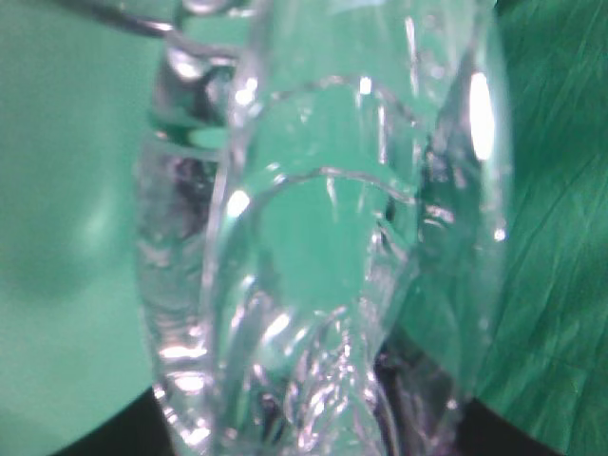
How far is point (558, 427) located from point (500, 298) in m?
0.10

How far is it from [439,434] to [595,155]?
0.42 m

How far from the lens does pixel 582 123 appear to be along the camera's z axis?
1.387ft

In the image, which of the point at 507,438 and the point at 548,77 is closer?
the point at 507,438

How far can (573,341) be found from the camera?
37.6cm

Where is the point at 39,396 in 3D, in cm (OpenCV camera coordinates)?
(-8.7, 6.0, 15.3)

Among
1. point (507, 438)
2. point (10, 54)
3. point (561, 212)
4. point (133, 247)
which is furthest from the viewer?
point (561, 212)

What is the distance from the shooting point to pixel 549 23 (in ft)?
1.54

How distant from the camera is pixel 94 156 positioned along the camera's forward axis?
151 mm

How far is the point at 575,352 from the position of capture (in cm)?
37.3

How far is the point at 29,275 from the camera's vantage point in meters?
0.14

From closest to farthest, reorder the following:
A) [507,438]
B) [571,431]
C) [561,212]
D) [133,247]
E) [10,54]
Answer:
[507,438], [10,54], [133,247], [571,431], [561,212]

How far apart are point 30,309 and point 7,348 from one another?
0.01m

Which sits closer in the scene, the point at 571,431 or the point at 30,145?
the point at 30,145

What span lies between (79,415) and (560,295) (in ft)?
1.20

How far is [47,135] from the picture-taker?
0.447 feet

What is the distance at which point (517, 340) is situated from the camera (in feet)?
1.28

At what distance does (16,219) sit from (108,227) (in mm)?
31

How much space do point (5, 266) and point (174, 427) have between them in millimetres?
93

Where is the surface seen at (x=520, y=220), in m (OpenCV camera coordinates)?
(0.191, 0.009, 0.419)

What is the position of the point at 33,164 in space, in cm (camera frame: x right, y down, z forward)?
(-7.8, -1.3, 13.5)

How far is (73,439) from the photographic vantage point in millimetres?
168

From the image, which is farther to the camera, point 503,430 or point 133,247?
point 133,247
